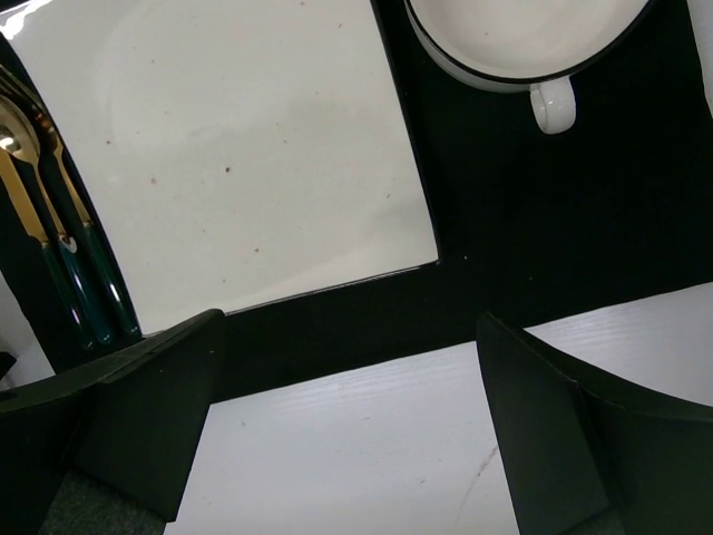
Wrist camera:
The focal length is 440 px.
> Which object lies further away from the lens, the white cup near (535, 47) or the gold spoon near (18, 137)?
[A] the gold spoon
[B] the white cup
[A] the gold spoon
